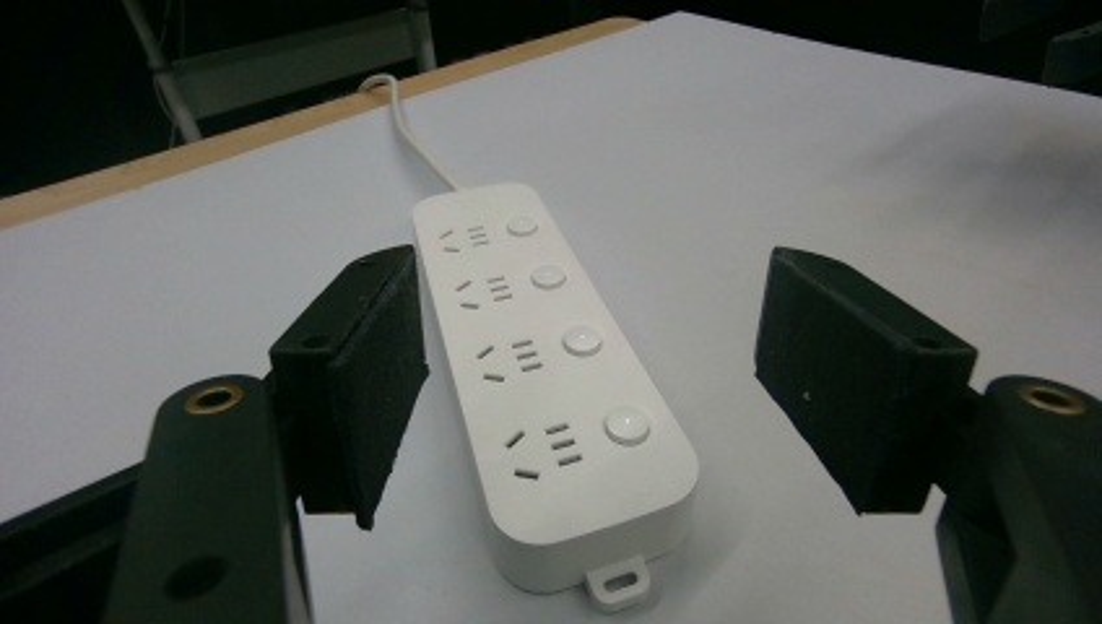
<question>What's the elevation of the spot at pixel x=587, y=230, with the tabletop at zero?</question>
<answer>0.0 in.</answer>
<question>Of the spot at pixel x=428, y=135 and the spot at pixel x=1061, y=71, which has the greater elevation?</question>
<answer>The spot at pixel x=1061, y=71.</answer>
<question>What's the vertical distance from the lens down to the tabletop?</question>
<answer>7.2 in.</answer>
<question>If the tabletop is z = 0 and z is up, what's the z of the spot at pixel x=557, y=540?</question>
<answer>1.1 in.</answer>
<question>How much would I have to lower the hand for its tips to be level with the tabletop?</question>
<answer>4.5 in.</answer>
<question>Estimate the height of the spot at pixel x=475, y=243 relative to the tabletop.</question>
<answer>1.2 in.</answer>
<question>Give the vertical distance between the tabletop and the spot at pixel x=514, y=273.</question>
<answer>1.1 in.</answer>
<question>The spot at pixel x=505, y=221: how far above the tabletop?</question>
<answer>1.2 in.</answer>
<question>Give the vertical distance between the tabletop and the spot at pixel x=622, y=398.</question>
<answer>1.1 in.</answer>
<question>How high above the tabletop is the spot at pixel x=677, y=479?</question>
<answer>1.1 in.</answer>
